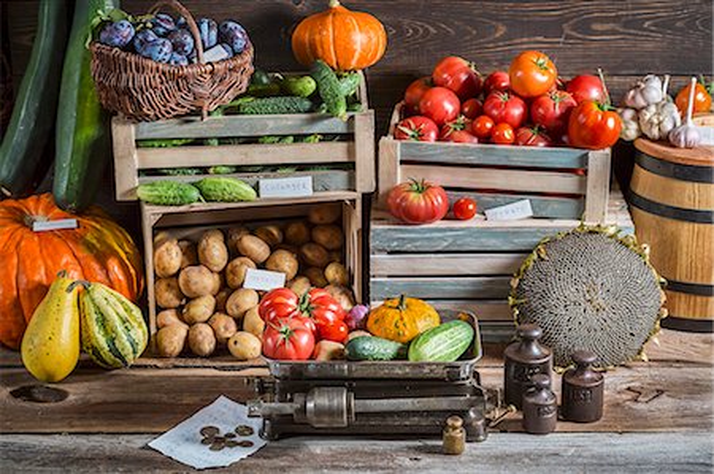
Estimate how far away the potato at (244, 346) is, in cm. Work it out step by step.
Endpoints: (226, 345), (261, 345)
Real size: about 9.2 cm
Size in the image = 261 - 226 = 35 px
Focal length: about 1260 px
Depth = focal length * real size / size in the image = 1260 * 9.2 / 35 = 331.2 cm
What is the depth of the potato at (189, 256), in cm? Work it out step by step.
Endpoints: (187, 240), (190, 265)
Real size: about 7.0 cm
Size in the image = sqrt((190 - 187)^2 + (265 - 240)^2) = 25 px
Depth = focal length * real size / size in the image = 1260 * 7.0 / 25 = 352.8 cm
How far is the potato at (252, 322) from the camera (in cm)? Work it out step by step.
Endpoints: (257, 305), (257, 337)
Real size: about 8.5 cm
Size in the image = 337 - 305 = 32 px
Depth = focal length * real size / size in the image = 1260 * 8.5 / 32 = 334.7 cm
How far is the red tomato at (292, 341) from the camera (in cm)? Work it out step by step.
Endpoints: (262, 340), (315, 340)
Real size: about 12.0 cm
Size in the image = 315 - 262 = 53 px
Depth = focal length * real size / size in the image = 1260 * 12.0 / 53 = 285.3 cm
